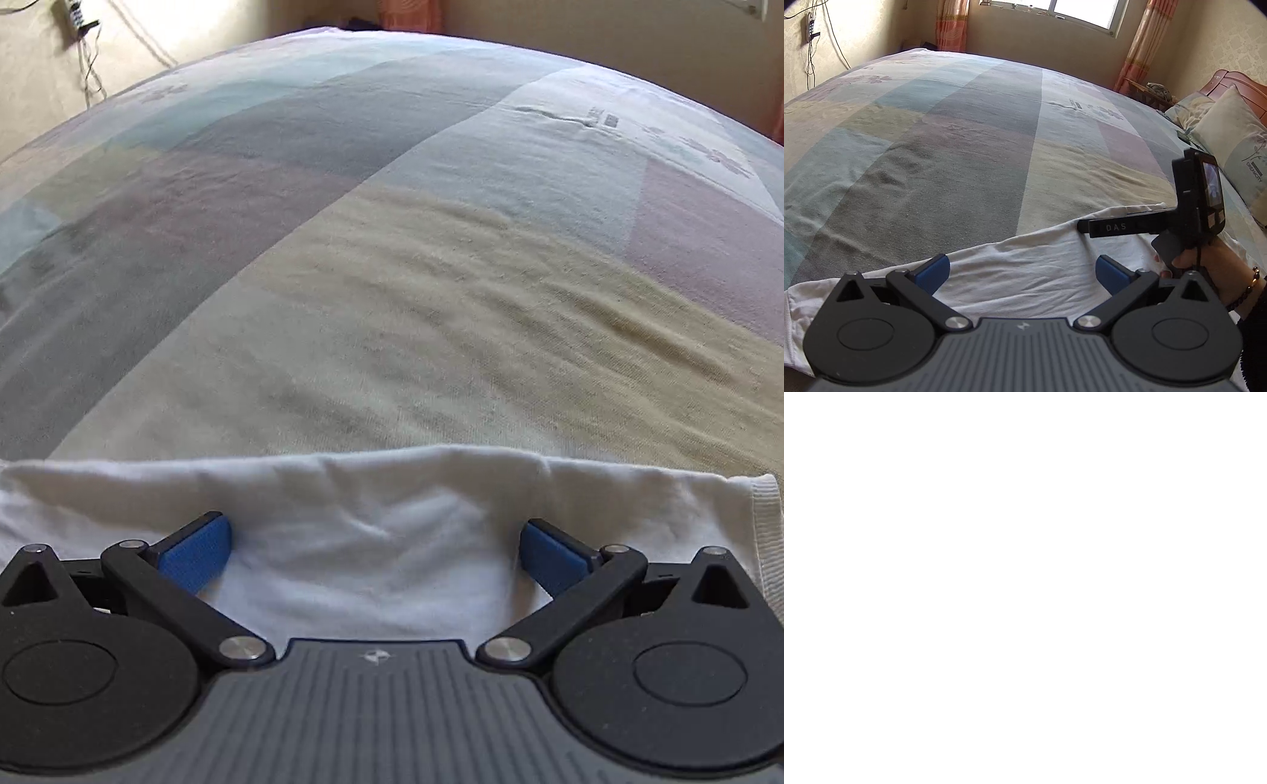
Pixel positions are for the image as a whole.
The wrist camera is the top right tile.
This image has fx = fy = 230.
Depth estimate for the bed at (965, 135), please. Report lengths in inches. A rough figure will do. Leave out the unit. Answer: 15
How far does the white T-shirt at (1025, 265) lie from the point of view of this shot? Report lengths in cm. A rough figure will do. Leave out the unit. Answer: 23
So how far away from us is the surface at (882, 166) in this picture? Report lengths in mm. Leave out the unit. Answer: 292
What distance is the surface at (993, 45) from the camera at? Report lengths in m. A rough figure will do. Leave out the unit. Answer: 1.87
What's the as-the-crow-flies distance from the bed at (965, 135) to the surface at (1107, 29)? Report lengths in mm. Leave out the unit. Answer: 2315
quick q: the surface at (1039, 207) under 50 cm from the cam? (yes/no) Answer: yes
